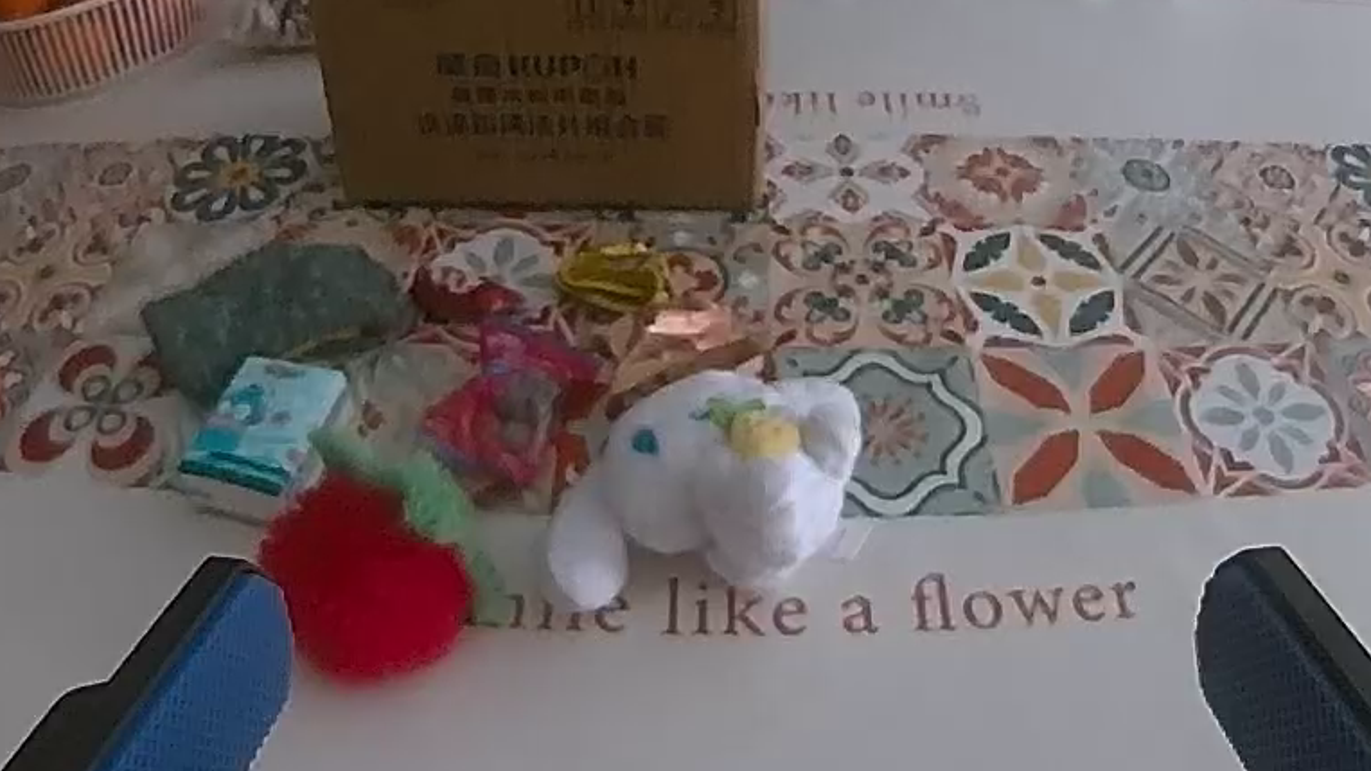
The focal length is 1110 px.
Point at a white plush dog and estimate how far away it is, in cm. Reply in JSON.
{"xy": [717, 489], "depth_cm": 37.8}
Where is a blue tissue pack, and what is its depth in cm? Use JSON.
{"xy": [263, 426], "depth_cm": 42.9}
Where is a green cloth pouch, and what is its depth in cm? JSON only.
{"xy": [272, 327], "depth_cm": 47.8}
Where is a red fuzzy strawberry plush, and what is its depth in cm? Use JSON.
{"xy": [371, 597], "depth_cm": 34.6}
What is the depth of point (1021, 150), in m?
0.65
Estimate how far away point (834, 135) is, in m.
0.66
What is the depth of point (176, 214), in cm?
59.9
